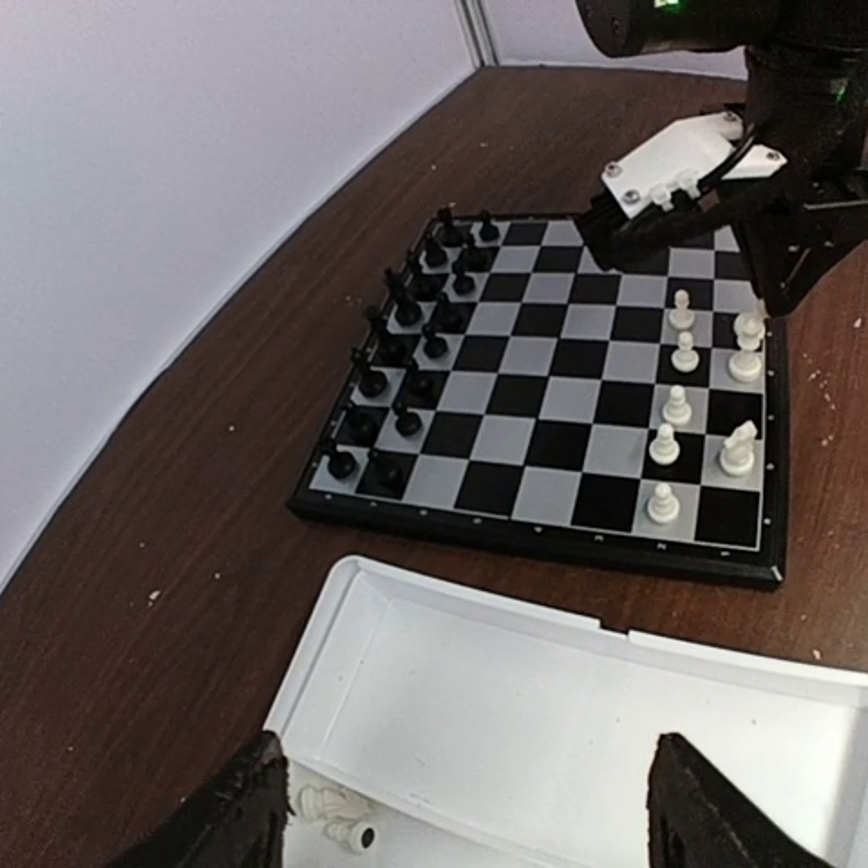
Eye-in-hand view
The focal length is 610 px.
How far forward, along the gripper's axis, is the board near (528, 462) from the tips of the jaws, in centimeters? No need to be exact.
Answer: It's 24 centimeters.
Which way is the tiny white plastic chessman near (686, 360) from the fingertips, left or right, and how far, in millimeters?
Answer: Should be 125 millimeters to the right.
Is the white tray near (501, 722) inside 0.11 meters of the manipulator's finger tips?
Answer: No.
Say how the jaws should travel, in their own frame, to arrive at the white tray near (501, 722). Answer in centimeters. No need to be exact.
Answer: It's 2 centimeters to the right, 14 centimeters down and 13 centimeters forward.
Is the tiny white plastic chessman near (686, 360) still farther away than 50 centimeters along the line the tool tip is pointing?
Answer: No.
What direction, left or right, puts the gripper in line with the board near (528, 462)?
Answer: Confirmed: right.
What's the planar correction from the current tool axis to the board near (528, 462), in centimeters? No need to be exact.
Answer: Aligning the claw with the board near (528, 462) in the end effector's frame takes 3 centimeters to the right and 5 centimeters down.
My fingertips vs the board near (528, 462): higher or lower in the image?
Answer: In the image, the fingertips appear lower than the board near (528, 462).
